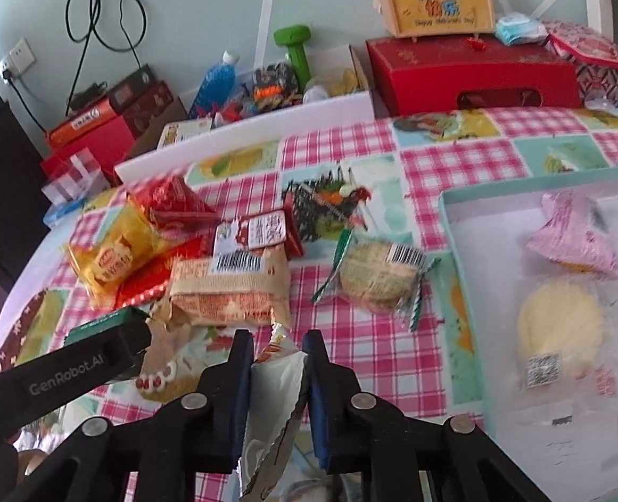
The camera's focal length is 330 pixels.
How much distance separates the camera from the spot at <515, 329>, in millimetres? 173 millimetres
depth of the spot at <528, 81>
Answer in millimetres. 363 millimetres
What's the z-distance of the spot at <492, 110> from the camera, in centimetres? 32.3 centimetres
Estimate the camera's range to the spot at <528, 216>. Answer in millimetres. 225 millimetres
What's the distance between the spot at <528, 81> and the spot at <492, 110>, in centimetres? 15.1 centimetres
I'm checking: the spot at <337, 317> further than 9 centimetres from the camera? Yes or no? yes
